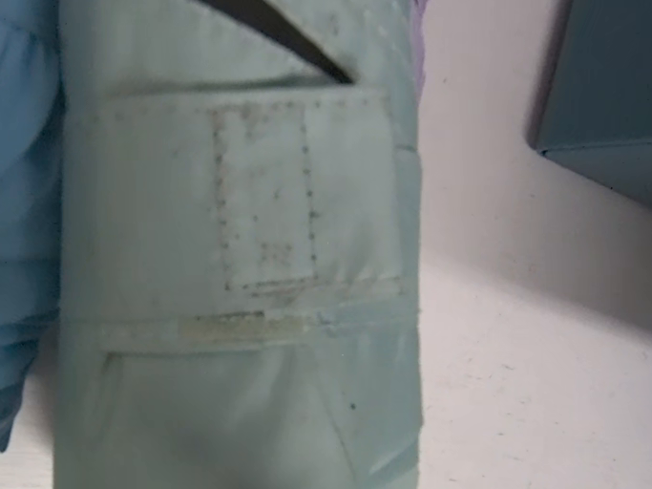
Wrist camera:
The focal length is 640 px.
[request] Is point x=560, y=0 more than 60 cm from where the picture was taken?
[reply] no
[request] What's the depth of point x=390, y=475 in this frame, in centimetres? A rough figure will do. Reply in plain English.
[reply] Point x=390, y=475 sits 12 cm from the camera.
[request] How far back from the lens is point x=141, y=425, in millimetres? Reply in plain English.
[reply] Point x=141, y=425 lies at roughly 95 mm from the camera.
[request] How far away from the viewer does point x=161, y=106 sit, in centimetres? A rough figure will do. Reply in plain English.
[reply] Relative to the camera, point x=161, y=106 sits at a depth of 10 cm.
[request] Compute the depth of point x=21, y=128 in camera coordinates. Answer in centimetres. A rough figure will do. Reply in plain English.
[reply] Point x=21, y=128 appears at a camera distance of 10 cm.
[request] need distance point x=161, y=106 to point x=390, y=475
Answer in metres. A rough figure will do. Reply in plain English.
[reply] The direct distance between point x=161, y=106 and point x=390, y=475 works out to 0.07 m.
